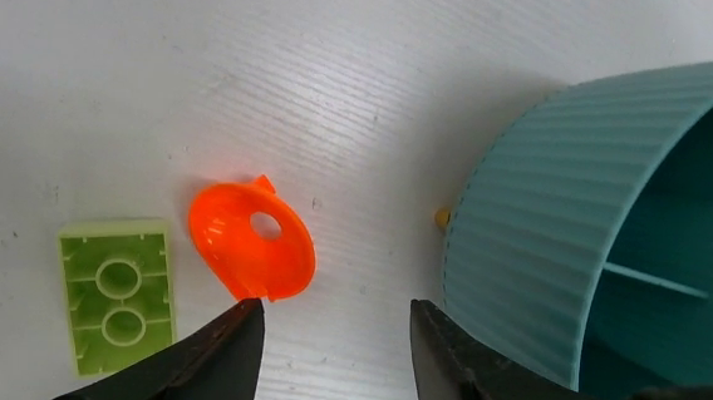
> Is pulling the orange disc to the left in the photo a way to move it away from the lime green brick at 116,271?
No
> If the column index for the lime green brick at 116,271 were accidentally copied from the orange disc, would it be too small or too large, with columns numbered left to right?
Too large
